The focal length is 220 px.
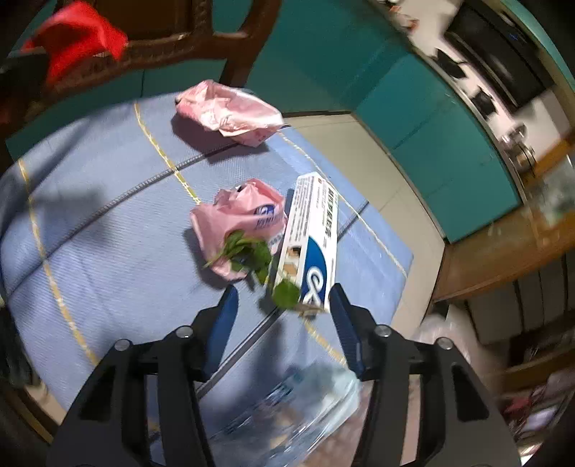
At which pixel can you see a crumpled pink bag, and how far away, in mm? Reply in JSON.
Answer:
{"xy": [241, 219], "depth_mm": 131}

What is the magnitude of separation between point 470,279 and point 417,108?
3.684 ft

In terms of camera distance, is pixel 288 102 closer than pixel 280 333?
No

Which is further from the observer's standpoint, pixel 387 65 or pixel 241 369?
pixel 387 65

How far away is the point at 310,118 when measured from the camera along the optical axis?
1.15m

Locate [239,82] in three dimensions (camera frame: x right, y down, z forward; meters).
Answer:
(-0.074, -0.247, 0.293)

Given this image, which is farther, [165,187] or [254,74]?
[254,74]

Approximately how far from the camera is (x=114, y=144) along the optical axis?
157 mm

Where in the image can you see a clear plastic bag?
(288,410)

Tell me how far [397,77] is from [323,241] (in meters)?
1.55

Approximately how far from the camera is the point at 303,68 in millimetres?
720

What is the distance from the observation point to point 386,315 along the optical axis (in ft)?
0.73

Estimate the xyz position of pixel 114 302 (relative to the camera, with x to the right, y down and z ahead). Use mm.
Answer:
(-121, 49, 117)

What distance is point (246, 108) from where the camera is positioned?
0.661ft

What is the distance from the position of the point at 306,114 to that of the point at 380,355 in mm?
1284

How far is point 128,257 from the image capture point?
0.14m

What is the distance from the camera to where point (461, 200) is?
3.858 feet

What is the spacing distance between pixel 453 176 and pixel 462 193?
141 millimetres

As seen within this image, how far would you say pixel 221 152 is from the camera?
21.4 centimetres

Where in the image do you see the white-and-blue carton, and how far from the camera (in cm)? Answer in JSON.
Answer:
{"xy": [311, 244], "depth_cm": 17.8}
